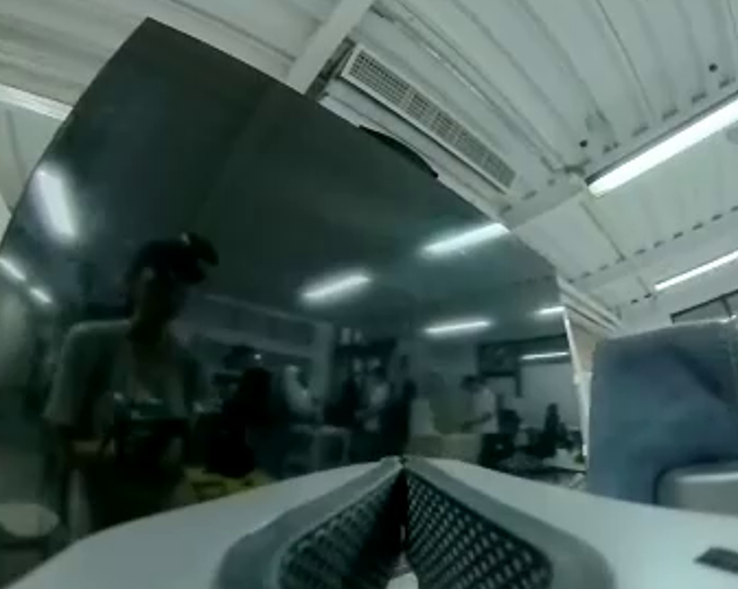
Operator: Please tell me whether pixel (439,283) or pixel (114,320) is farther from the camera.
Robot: pixel (439,283)
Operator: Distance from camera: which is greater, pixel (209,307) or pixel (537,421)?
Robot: pixel (537,421)
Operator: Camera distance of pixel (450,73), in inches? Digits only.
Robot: 60.3
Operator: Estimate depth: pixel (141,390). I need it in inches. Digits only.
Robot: 10.3
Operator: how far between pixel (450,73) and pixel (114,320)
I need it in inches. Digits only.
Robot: 73.3
